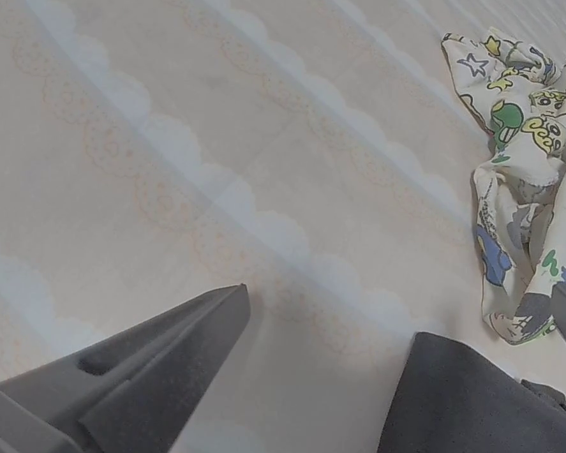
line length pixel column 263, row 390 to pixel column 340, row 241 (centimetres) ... 7
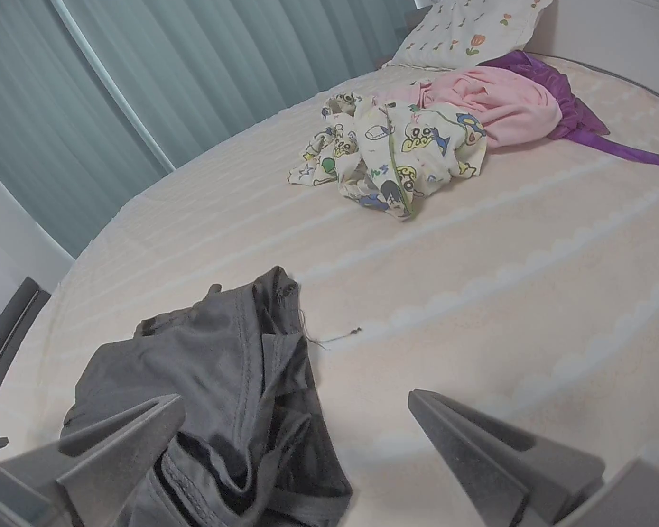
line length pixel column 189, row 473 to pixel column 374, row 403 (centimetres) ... 12
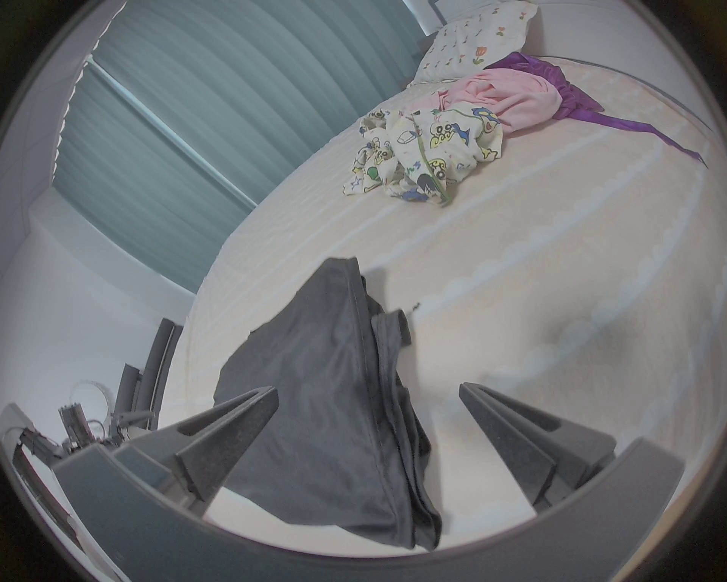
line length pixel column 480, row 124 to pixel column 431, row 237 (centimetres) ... 16
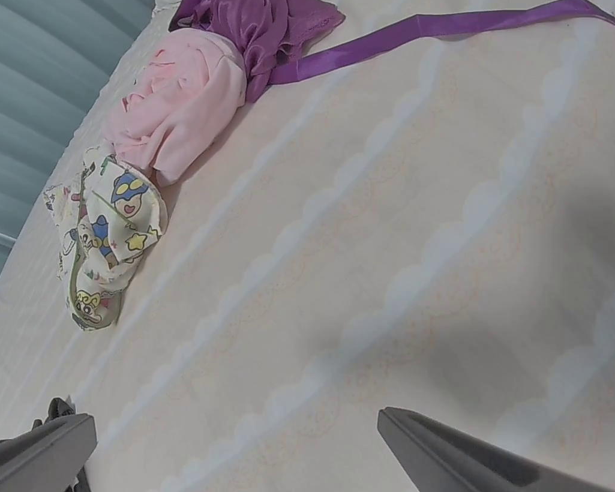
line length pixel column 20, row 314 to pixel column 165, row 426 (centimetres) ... 66
